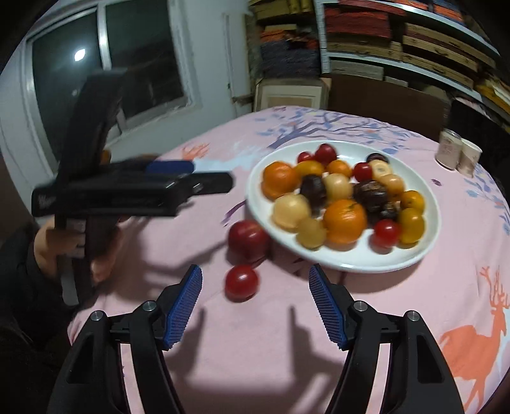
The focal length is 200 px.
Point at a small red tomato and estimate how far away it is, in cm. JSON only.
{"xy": [241, 281], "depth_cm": 15.5}
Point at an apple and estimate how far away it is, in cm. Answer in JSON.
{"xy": [248, 240], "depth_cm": 17.2}
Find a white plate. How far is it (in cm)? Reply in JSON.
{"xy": [360, 259], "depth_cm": 16.9}
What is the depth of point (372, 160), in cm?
24.3
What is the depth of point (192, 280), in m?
0.100
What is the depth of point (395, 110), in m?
0.882
